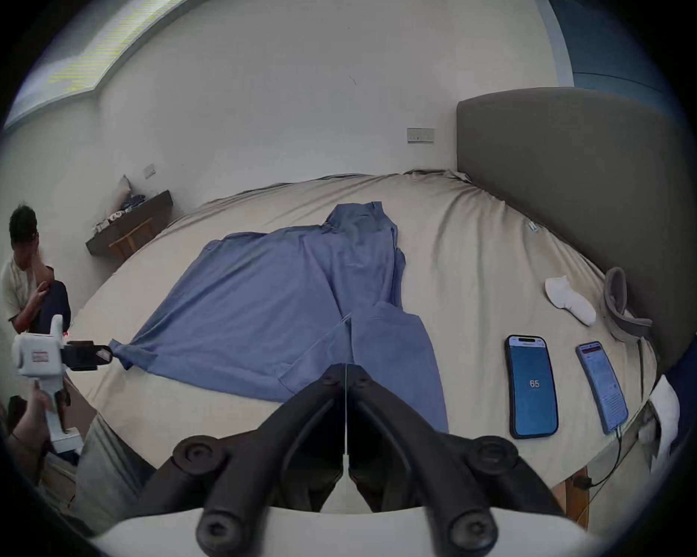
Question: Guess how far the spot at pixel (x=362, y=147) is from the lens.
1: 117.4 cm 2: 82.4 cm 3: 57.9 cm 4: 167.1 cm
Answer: 1

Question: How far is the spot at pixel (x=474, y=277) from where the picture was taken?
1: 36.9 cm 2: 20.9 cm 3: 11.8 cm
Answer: 1

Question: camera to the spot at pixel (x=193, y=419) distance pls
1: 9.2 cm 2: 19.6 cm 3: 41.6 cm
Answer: 2

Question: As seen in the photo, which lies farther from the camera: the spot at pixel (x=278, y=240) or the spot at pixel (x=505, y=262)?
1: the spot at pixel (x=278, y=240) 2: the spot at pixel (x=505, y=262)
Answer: 1

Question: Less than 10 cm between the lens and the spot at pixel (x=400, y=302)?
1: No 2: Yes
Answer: 1

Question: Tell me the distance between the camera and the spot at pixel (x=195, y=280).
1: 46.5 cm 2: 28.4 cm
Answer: 1

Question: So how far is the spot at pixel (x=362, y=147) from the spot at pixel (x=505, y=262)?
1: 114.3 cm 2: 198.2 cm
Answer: 1

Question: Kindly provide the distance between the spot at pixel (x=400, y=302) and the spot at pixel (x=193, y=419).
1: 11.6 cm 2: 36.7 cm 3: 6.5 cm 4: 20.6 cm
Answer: 2

